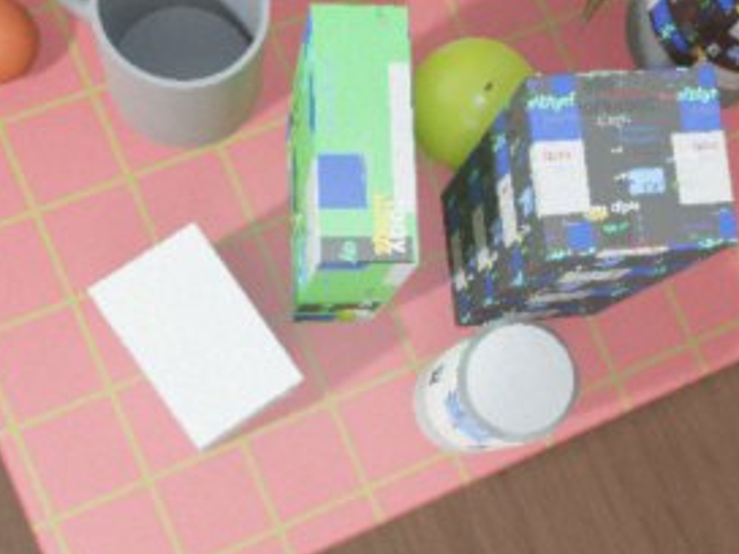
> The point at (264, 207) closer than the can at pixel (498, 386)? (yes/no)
no
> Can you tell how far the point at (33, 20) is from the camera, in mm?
670 mm
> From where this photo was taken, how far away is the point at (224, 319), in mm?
604 mm
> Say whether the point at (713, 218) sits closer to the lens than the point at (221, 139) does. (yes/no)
yes
